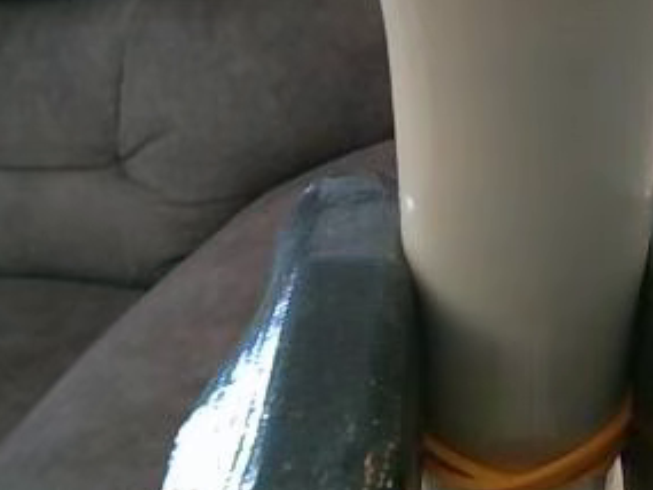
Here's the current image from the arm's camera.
* **depth reading for pixel x=649, y=60:** 6.2 cm
* **Euclidean the white broom handle seen at x=541, y=67–pixel x=360, y=378:** 2.4 cm
* **the white broom handle seen at x=541, y=67 distance from viewpoint:** 6.0 cm
* **Euclidean distance pixel x=150, y=28 to pixel x=553, y=24:** 88.6 cm
* **point-to-point distance pixel x=53, y=72–pixel x=589, y=227:** 97.0 cm
* **distance from camera to pixel x=553, y=24:** 5.8 cm
* **distance between pixel x=46, y=78 and pixel x=649, y=60:** 98.3 cm
* **pixel x=150, y=28 observed depth:** 90.3 cm
